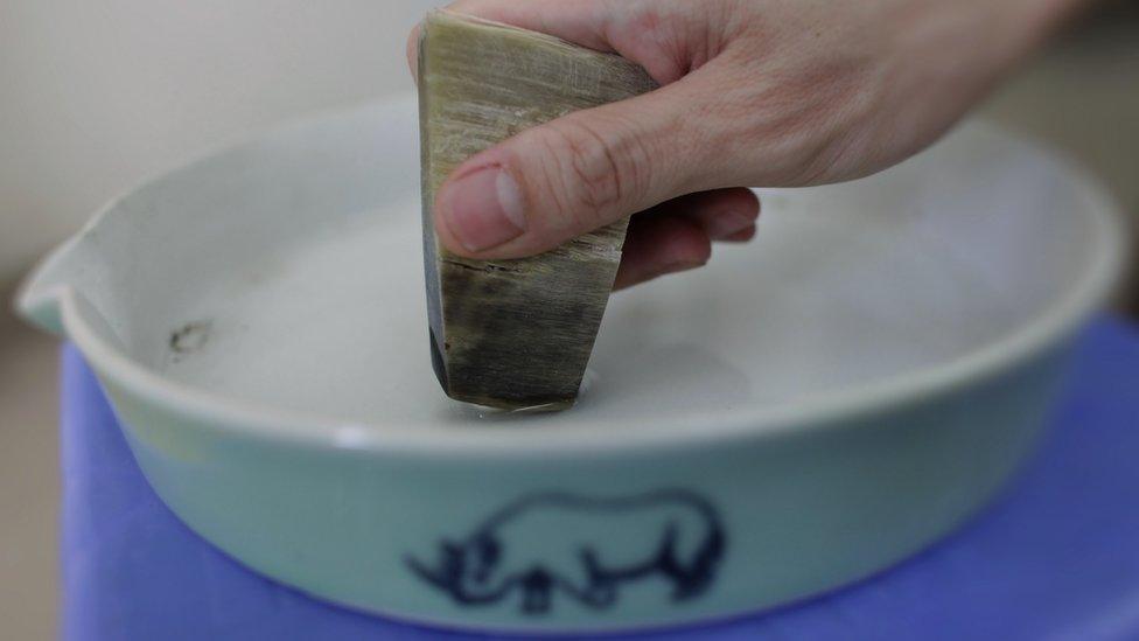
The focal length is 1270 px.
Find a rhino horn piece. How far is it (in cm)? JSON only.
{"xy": [531, 294], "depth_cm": 26.7}
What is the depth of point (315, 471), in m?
0.21
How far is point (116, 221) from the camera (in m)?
0.32
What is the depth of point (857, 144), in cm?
27.7
